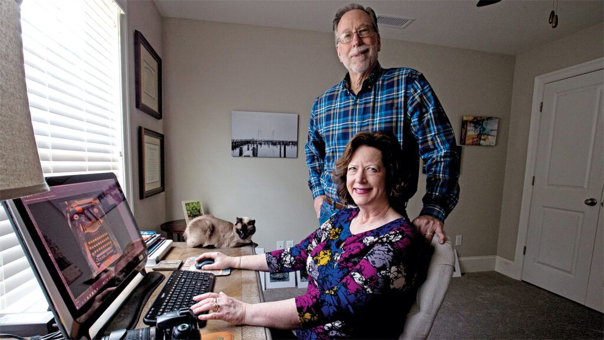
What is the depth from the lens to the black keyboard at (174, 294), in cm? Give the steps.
Edges: (143, 321), (212, 273)
Real size across the view ~ 30.1 cm
Size in the image = sqrt((212 - 143)**2 + (321 - 273)**2) = 84 px
Focal length ~ 240 px
Depth = focal length * real size / size in the image = 240 * 30.1 / 84 = 86.0 cm
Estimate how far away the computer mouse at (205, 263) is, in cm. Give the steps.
Edges: (195, 267), (212, 259)
Real size across the view ~ 8.9 cm
Size in the image = sqrt((212 - 195)**2 + (267 - 259)**2) = 19 px
Depth = focal length * real size / size in the image = 240 * 8.9 / 19 = 112.4 cm
